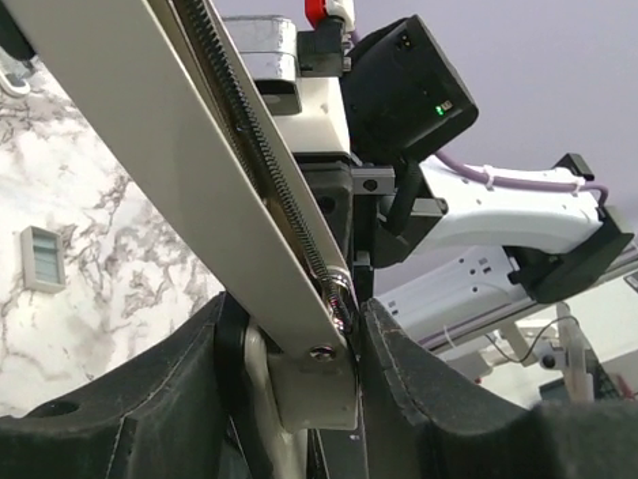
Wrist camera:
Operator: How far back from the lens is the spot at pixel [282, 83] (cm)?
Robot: 18.0 centimetres
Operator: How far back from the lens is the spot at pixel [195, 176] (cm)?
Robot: 8.5 centimetres
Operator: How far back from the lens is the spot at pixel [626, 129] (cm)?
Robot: 74.9 centimetres
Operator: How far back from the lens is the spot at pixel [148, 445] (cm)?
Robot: 6.9 centimetres
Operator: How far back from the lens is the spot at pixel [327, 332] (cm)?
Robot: 12.0 centimetres
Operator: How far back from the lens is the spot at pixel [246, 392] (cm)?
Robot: 12.3 centimetres
